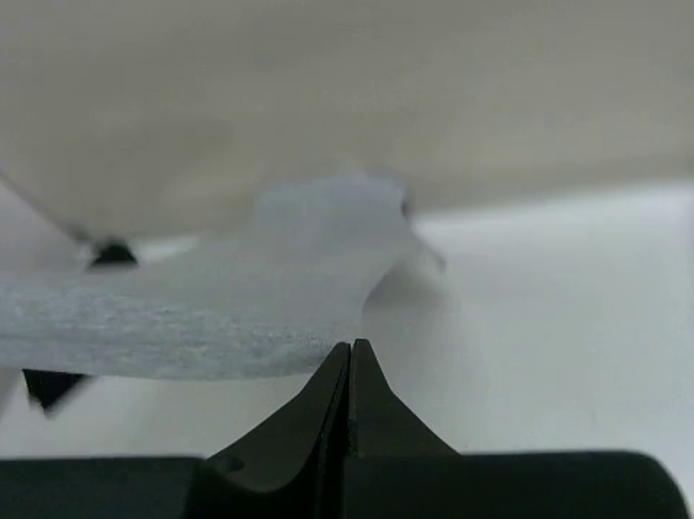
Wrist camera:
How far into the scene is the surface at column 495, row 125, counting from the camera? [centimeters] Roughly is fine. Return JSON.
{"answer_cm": 60}

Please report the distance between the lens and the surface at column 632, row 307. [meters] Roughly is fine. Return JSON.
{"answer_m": 0.52}

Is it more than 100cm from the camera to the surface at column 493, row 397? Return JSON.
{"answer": false}

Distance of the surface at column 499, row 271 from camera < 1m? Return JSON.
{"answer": true}

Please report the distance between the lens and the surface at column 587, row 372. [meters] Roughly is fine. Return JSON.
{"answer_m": 0.51}

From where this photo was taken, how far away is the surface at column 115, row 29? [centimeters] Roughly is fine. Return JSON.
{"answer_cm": 58}

